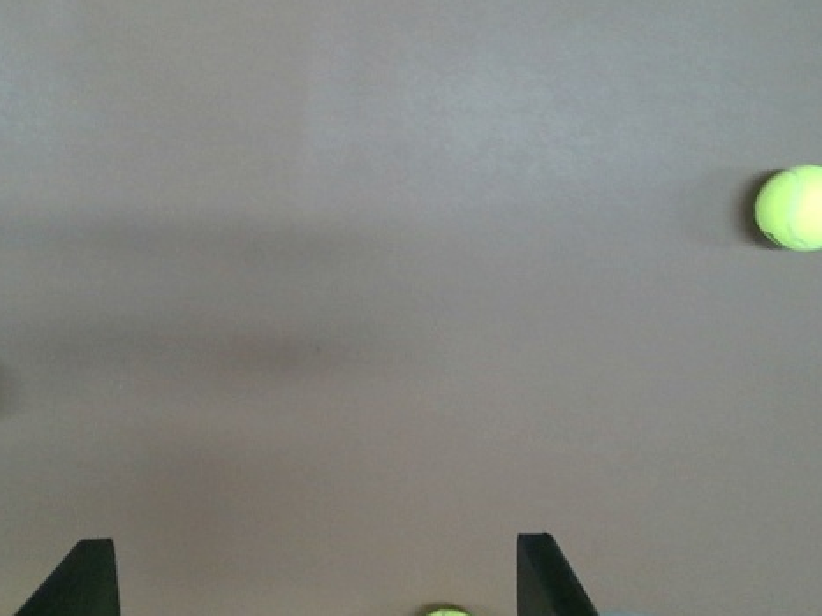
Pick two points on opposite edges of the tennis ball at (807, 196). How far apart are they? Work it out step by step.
True span ~ 6.5 cm
Edge pixels: (807, 166), (807, 250)
Apparent span = 250 - 166 = 84 px
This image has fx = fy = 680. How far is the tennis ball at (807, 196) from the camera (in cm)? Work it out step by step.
Depth = focal length * true span / apparent span = 680 * 6.5 / 84 = 52.6 cm
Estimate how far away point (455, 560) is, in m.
0.643
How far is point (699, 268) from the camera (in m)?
0.576
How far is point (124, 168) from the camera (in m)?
0.591
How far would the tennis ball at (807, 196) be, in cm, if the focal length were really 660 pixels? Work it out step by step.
Depth = focal length * true span / apparent span = 660 * 6.5 / 84 = 51.1 cm
